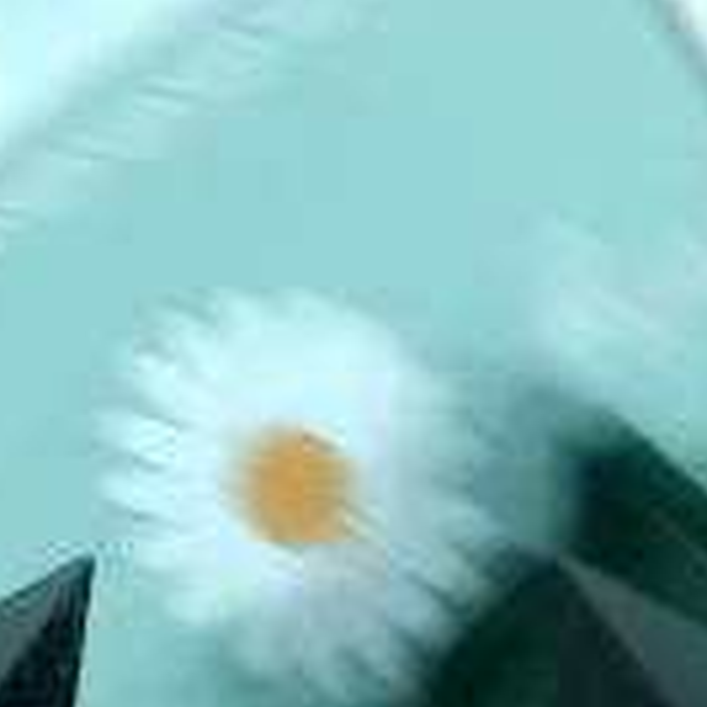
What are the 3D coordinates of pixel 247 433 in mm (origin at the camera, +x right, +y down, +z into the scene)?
(-36, 27, 406)

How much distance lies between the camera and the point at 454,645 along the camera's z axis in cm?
41.3

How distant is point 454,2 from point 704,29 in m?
0.08

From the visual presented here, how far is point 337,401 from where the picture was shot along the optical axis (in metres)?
0.40

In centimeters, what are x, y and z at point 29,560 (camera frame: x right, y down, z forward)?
(-11.1, 7.1, 41.5)

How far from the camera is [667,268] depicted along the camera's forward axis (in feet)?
1.31

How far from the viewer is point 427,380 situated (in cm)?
40.0

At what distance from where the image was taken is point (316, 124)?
396 mm

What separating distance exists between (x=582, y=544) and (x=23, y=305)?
0.20 metres

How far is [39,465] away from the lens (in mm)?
411

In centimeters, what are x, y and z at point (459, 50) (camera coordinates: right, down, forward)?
(3.4, -9.7, 39.3)

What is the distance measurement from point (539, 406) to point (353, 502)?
6.9 cm

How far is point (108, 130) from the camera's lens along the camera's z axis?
39.8 cm

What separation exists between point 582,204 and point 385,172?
64 mm

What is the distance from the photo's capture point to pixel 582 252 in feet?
1.30

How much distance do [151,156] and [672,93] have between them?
0.555 ft

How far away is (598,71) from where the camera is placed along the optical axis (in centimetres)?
39.3

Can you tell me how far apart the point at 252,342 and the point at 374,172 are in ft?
0.23
